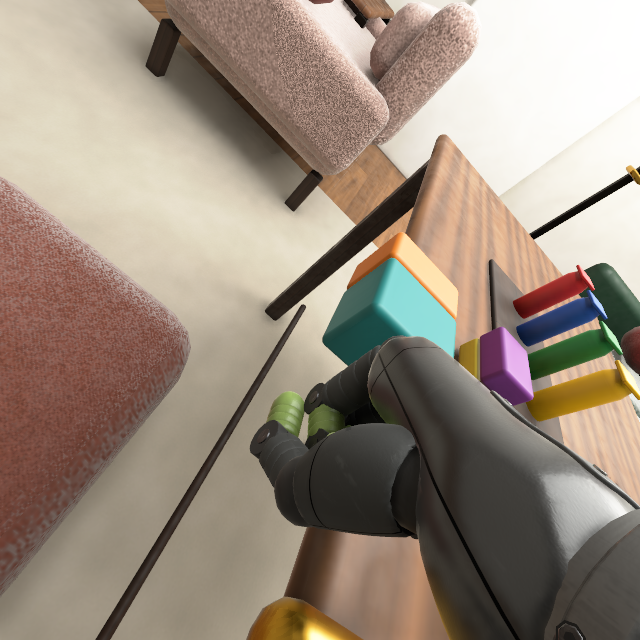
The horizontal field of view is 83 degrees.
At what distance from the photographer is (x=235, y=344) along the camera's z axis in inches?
44.18

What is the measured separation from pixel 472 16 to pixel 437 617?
4.679 feet

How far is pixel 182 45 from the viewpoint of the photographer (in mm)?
1753

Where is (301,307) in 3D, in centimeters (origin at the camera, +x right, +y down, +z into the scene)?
(-5.9, -4.0, 115.6)

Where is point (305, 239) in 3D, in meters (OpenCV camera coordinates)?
(-0.065, -0.359, 1.618)

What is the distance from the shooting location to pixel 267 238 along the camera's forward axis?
57.26 inches

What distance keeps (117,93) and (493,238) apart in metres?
1.391

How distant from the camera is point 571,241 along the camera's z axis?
286.0 centimetres

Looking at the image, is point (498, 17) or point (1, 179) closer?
point (1, 179)

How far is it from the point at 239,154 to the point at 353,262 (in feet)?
2.330

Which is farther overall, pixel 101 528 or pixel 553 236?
pixel 553 236

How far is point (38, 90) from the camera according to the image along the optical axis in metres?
1.095

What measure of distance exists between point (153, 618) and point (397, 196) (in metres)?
1.030

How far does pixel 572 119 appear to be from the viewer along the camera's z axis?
7.736ft

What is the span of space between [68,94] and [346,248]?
1.032 m

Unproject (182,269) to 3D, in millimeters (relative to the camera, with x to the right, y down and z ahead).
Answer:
(-427, -157, 1126)

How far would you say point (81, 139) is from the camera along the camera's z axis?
111.1cm

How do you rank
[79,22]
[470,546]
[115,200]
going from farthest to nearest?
1. [79,22]
2. [115,200]
3. [470,546]

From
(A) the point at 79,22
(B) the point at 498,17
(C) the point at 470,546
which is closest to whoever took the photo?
(C) the point at 470,546

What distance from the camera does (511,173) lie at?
2654 mm

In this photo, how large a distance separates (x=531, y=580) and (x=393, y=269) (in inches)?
7.41

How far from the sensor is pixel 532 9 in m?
2.113
